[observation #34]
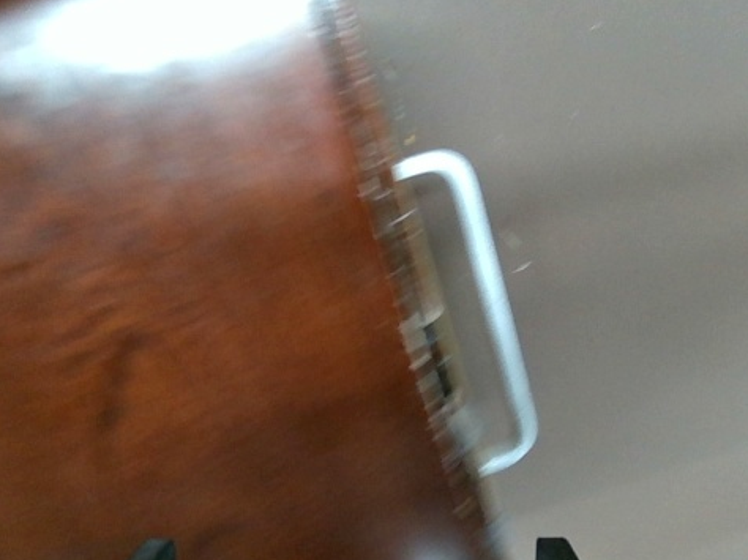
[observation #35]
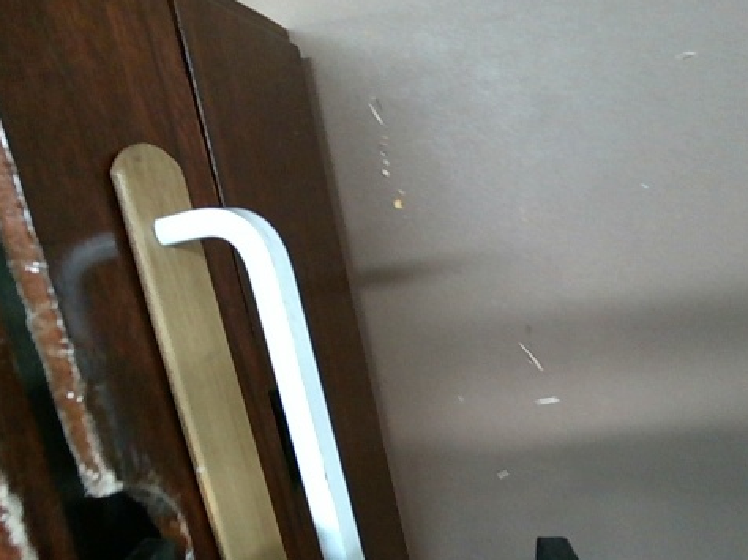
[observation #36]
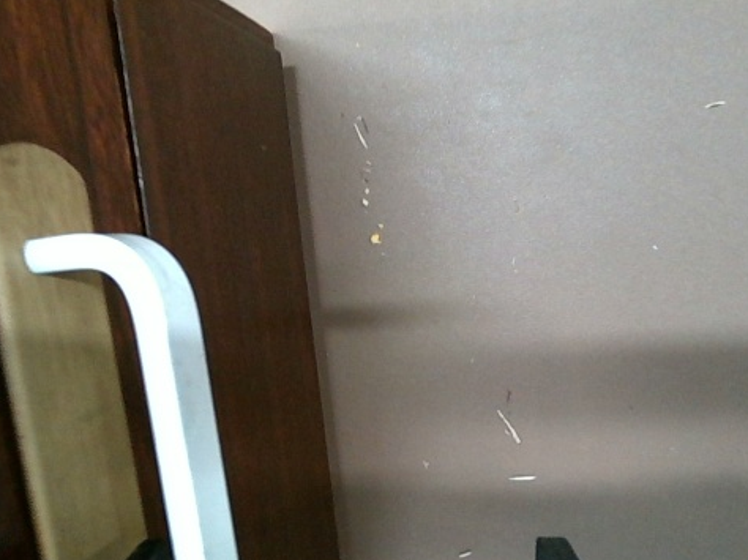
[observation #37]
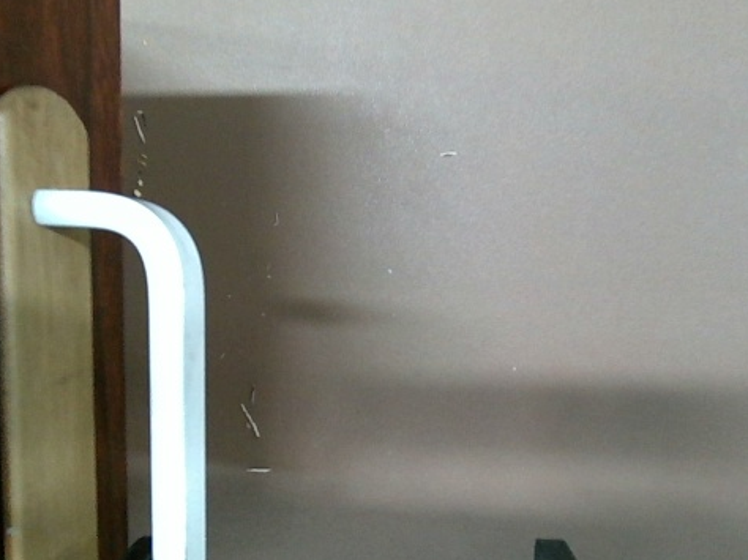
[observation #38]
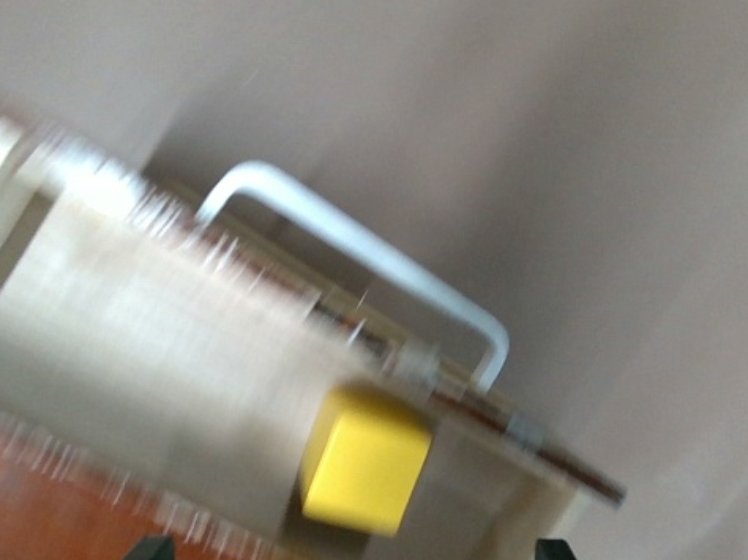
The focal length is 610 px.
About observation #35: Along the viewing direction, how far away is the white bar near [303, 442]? 16.8 centimeters
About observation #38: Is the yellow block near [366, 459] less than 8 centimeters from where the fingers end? No
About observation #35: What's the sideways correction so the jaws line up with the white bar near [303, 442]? Left by 1.5 centimeters
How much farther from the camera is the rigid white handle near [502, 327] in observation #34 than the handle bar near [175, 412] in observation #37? 34.0 centimeters
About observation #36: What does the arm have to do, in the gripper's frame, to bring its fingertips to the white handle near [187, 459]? Left by 3.3 centimeters, up by 3.7 centimeters and back by 3.4 centimeters
